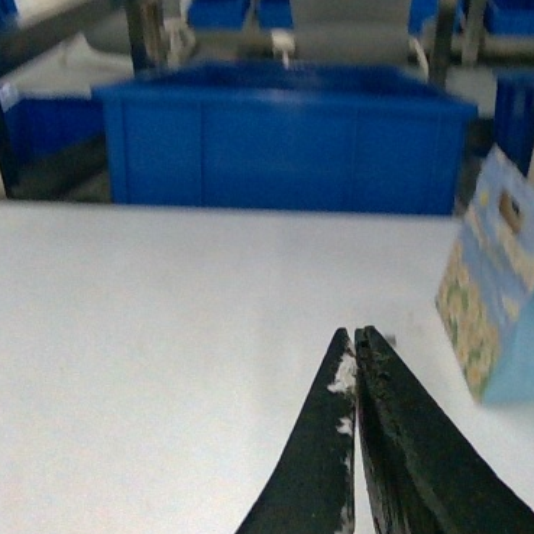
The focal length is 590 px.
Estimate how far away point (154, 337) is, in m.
0.493
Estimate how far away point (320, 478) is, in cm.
6.7
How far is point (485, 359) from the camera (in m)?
0.425
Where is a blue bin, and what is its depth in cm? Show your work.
Position in the image: (216, 133)
Edge pixels: (106, 130), (463, 142)
Size in pixels = sqrt((463 - 106)^2 + (142 - 130)^2) = 357 px
Physical size: about 44.1 cm
Depth = focal length * physical size / size in pixels = 590 * 44.1 / 357 = 72.9 cm
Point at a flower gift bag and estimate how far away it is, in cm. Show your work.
Position in the image: (498, 288)
Edge pixels: (489, 403), (509, 162)
Size in pixels = sqrt((509 - 489)^2 + (403 - 162)^2) = 242 px
Physical size: about 17.9 cm
Depth = focal length * physical size / size in pixels = 590 * 17.9 / 242 = 43.6 cm
